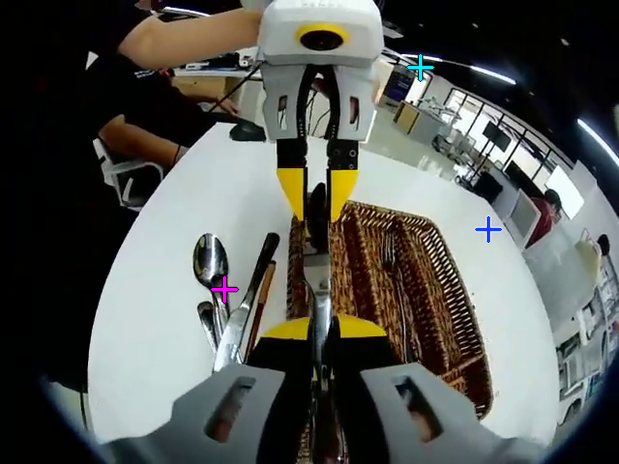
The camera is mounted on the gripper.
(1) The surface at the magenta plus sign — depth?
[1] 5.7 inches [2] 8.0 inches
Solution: 2
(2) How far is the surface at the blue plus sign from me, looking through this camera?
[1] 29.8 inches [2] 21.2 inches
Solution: 2
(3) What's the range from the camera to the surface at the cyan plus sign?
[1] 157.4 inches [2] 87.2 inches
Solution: 1
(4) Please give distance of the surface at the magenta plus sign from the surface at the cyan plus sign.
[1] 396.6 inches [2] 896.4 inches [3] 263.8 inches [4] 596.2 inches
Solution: 3
